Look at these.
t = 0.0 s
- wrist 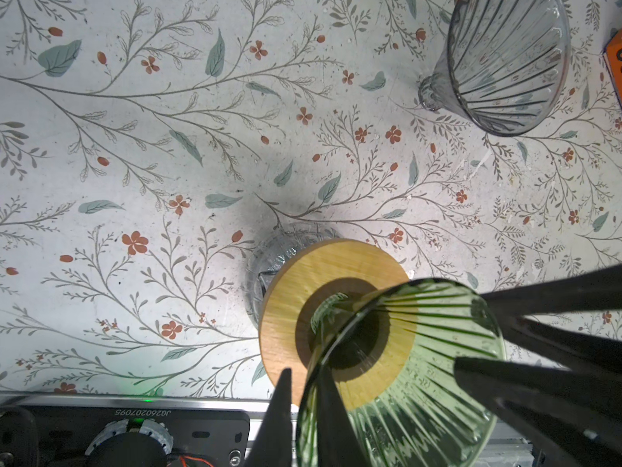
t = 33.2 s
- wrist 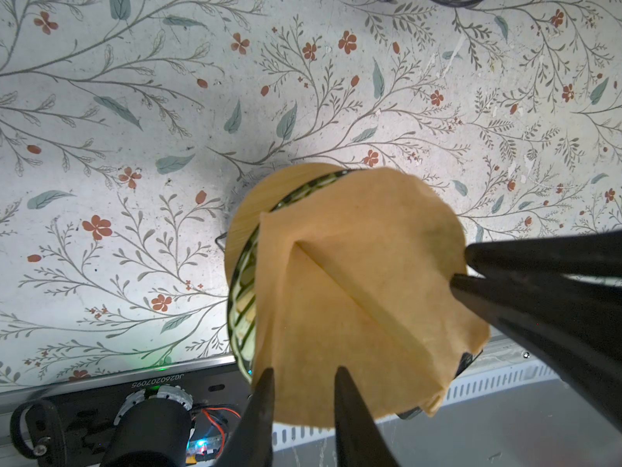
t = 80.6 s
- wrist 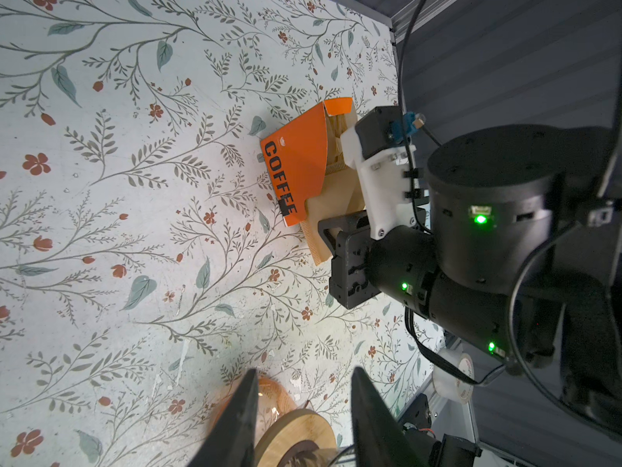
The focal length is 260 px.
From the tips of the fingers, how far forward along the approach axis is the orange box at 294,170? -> About 24.9 centimetres.
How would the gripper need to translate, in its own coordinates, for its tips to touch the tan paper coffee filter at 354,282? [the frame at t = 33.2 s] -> 2.8 centimetres to the right, 0.5 centimetres up and 5.0 centimetres forward from the fingertips.
